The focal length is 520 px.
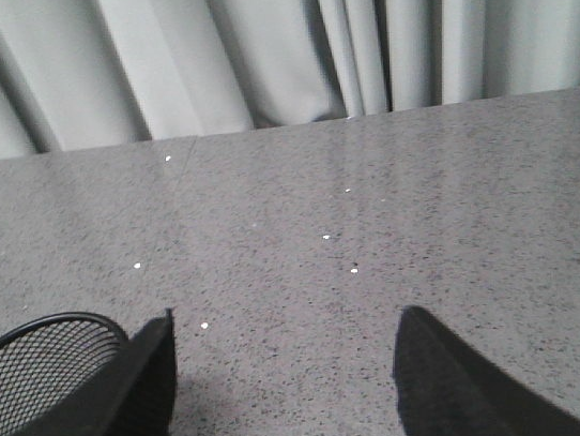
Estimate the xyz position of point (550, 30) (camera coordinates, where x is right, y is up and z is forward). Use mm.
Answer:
(277, 200, 561)

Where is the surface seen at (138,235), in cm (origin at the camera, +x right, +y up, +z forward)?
(-14.3, -1.6, 49.4)

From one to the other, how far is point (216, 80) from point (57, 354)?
0.396 meters

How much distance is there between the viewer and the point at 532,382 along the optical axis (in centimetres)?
30.9

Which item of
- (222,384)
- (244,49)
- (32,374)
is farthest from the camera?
(244,49)

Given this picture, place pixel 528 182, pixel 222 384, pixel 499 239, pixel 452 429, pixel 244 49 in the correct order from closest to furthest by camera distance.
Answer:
pixel 452 429 < pixel 222 384 < pixel 499 239 < pixel 528 182 < pixel 244 49

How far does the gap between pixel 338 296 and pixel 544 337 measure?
0.136m

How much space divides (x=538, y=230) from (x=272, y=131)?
317 millimetres

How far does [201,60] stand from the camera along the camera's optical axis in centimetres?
58.6

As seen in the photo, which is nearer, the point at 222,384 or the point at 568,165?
the point at 222,384

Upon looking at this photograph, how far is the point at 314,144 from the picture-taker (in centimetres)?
57.3

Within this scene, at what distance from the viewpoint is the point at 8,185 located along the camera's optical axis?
24.30 inches

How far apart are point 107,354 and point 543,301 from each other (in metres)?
0.277

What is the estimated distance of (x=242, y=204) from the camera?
0.506 meters

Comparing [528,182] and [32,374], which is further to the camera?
[528,182]

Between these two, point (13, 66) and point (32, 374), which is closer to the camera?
point (32, 374)

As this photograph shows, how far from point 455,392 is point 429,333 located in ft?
0.048

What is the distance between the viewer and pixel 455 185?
1.544 ft

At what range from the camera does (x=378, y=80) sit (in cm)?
60.3

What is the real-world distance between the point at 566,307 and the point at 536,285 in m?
0.025

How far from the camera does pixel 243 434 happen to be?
314 mm

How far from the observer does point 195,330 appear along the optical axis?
1.264 feet

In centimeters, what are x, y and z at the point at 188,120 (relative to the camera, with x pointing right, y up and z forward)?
(-12.4, 11.9, 63.8)
